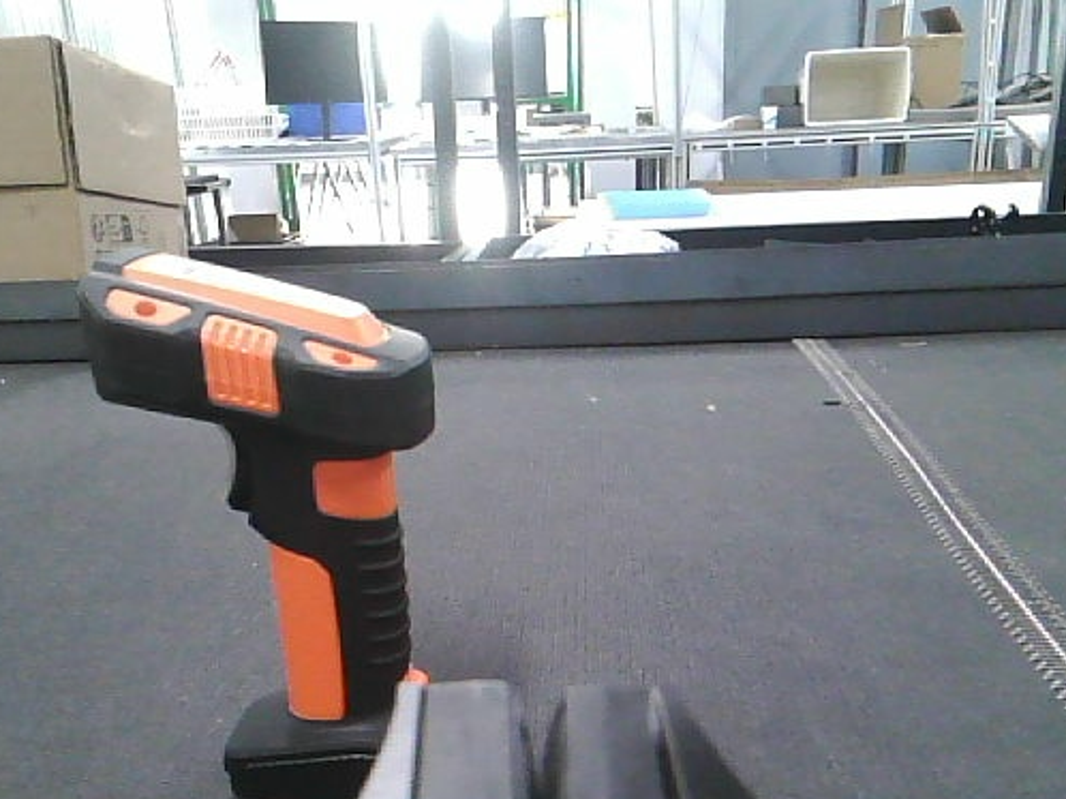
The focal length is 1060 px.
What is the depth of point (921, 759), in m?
0.374
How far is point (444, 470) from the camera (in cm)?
68.2
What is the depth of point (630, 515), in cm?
59.9
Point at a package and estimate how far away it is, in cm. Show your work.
Pixel: (7, 159)
Edges: (11, 40), (17, 279)
Span in the image = √((17 - 11)² + (279 - 40)²) = 239 px
Physical span ≈ 21.3 cm
Depth = focal length · physical span / span in the image = 1060 · 21.3 / 239 = 94.5 cm
